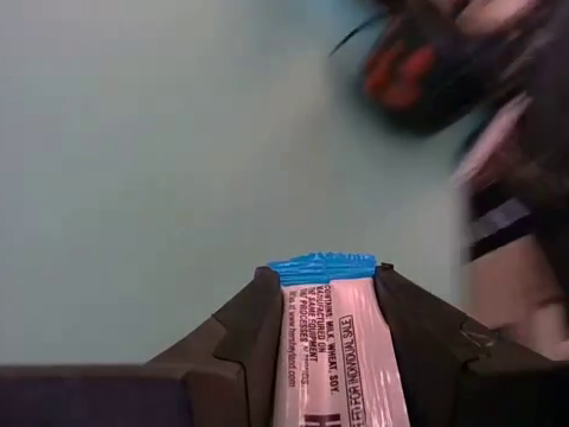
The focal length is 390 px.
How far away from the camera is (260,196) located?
31.3 centimetres

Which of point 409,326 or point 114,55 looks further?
point 114,55

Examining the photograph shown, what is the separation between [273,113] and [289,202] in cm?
10.7

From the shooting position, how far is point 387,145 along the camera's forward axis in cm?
49.6

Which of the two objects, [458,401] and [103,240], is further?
[103,240]

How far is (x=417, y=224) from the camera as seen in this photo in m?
0.438

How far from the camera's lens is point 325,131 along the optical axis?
0.427m

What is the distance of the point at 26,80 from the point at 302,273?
0.806ft

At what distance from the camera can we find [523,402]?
4.6 cm

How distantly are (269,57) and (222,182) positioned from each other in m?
0.213

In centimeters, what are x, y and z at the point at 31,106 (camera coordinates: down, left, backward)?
(-6.6, 15.6, -23.9)

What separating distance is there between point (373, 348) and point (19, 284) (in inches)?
7.12

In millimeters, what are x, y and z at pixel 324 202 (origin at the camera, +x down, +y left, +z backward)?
(-10, -37, -358)

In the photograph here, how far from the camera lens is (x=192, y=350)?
62mm

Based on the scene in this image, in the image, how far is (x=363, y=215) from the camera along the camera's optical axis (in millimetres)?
384

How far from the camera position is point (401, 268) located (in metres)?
0.374

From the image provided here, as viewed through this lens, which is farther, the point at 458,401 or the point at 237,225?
the point at 237,225
